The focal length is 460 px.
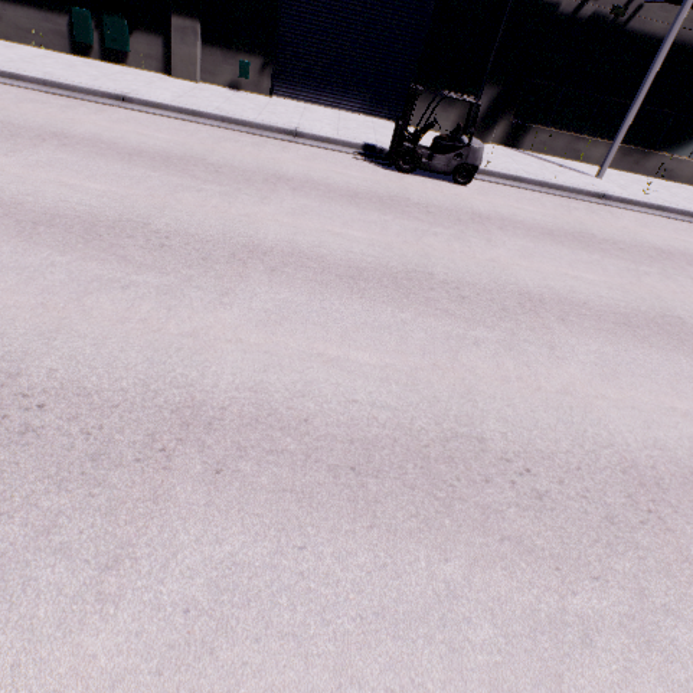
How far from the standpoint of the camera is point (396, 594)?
3.89m

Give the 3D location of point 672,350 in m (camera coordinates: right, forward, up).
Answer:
(5.50, 7.83, -0.03)

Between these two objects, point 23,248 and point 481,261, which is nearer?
point 23,248

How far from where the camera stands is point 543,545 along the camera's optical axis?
4.49 metres

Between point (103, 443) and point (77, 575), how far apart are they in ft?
3.87

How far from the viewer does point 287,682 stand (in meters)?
3.31

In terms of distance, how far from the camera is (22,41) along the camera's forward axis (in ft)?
49.0

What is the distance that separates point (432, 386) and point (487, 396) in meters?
0.72

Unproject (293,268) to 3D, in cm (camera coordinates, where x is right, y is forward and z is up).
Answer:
(-87, 746, 131)

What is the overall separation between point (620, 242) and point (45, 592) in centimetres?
1315

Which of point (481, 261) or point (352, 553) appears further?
point (481, 261)

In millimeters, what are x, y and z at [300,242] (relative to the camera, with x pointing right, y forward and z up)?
(-834, 8220, 1917)

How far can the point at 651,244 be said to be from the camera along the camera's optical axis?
1212 centimetres

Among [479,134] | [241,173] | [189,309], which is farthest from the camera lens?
[479,134]

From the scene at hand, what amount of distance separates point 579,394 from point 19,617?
632 cm

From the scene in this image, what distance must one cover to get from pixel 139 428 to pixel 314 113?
46.5ft

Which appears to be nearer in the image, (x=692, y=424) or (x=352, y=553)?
(x=352, y=553)

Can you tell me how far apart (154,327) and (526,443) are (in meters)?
4.66

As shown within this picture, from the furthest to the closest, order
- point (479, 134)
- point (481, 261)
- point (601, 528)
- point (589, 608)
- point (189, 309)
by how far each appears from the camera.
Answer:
point (479, 134) → point (481, 261) → point (189, 309) → point (601, 528) → point (589, 608)

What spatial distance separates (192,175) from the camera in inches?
381

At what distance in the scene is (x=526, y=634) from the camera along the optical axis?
386 centimetres

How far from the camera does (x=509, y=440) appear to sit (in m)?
5.45

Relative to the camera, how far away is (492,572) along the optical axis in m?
4.19
